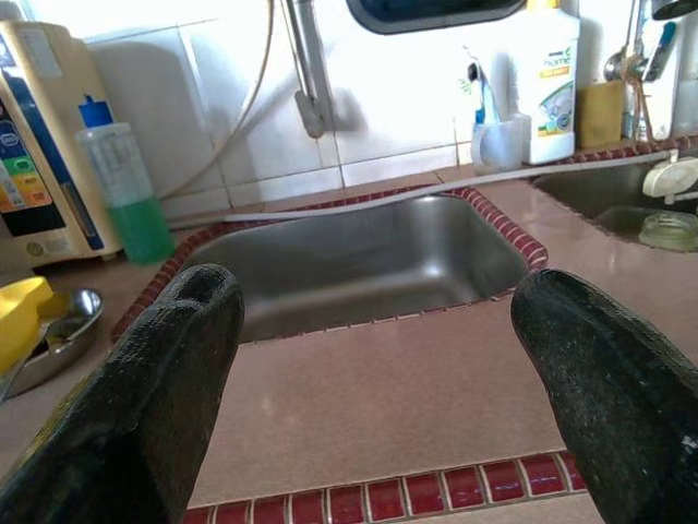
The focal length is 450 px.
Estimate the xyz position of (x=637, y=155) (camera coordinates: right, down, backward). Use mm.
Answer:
(414, -151, -643)

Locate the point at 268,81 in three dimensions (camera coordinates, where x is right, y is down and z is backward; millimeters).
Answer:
(-126, -262, -650)

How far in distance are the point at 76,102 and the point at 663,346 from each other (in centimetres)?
62.4

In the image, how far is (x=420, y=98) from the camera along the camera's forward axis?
2.221 ft

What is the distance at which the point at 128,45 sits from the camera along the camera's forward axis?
2.044 ft

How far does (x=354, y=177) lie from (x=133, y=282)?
368 mm

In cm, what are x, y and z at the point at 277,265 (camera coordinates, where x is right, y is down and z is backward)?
(-11.7, 1.0, -67.6)

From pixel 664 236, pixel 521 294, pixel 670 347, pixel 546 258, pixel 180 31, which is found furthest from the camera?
pixel 180 31

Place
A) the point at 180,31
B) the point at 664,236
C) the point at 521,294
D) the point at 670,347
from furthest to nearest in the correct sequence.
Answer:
the point at 180,31 > the point at 664,236 > the point at 521,294 > the point at 670,347

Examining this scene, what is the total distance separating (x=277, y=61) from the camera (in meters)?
0.64

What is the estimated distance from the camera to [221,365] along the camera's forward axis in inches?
3.52

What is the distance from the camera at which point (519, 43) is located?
0.61 metres

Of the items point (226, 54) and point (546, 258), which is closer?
point (546, 258)

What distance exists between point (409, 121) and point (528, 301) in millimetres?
634

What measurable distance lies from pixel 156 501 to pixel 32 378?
0.36 m

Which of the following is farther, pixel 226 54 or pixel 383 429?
pixel 226 54

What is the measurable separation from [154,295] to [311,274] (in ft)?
0.84

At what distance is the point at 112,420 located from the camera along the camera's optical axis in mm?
56

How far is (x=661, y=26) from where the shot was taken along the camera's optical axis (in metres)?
0.59

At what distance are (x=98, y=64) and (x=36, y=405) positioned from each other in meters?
0.51

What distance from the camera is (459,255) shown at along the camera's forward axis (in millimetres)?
628

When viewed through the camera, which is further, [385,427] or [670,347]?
[385,427]

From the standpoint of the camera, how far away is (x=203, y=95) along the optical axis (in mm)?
654
